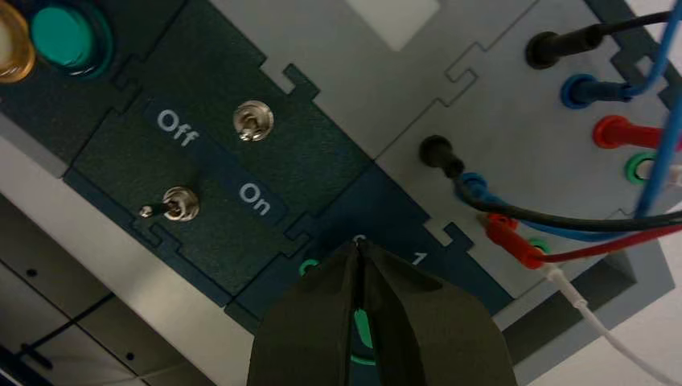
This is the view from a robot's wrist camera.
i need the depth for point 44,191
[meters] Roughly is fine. Around 0.26 m.
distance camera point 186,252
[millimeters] Around 169 mm.
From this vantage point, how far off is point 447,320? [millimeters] Around 73 mm.
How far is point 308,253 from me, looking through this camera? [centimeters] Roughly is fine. Around 17 cm.
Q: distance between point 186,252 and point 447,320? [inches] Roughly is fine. Around 5 in.
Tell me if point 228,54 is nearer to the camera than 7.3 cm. No.
